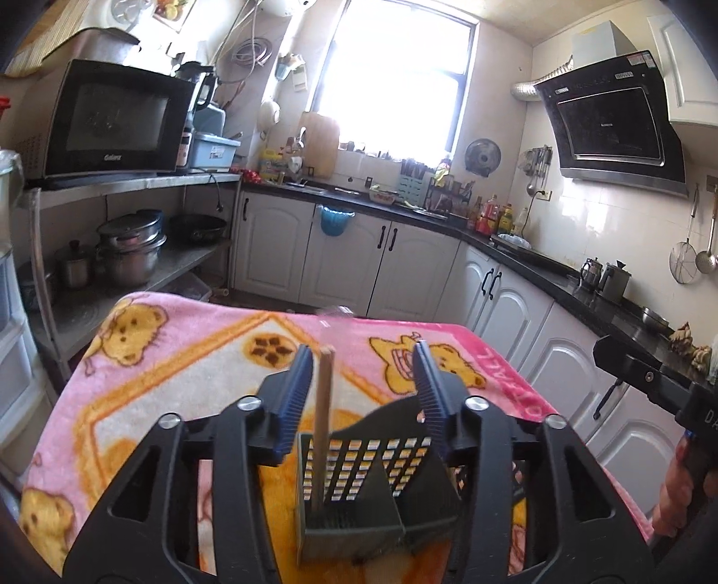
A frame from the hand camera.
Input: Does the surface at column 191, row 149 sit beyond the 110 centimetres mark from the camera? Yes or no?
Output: no
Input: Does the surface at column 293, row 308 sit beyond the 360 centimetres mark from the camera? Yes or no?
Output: no
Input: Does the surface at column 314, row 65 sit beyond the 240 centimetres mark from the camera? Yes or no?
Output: no
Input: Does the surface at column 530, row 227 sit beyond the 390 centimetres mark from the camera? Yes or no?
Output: no
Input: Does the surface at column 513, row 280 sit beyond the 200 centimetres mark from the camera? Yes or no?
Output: no
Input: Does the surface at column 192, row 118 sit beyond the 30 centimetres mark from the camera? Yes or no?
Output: yes
